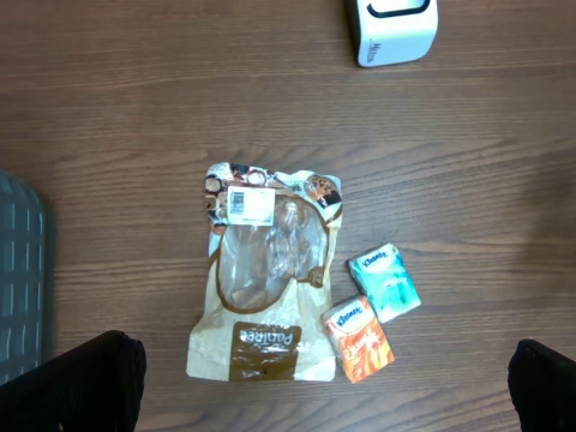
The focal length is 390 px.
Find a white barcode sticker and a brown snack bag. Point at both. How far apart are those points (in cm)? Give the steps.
White barcode sticker: at (250, 205), depth ≈ 41.0 cm
Brown snack bag: at (261, 282), depth ≈ 41.0 cm
Difference across the image ≈ 8.1 cm
Depth difference = 41.0 - 41.0 = 0.0 cm
Total distance = √(difference across the image² + depth difference²) = √(8.1² + 0.0²) = 8.1 cm
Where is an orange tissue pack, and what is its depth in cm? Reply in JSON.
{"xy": [358, 340], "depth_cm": 39.9}
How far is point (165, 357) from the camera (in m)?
0.414
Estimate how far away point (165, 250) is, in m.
0.429
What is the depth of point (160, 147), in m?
0.444
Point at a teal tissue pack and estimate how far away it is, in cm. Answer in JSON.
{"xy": [384, 282], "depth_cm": 41.3}
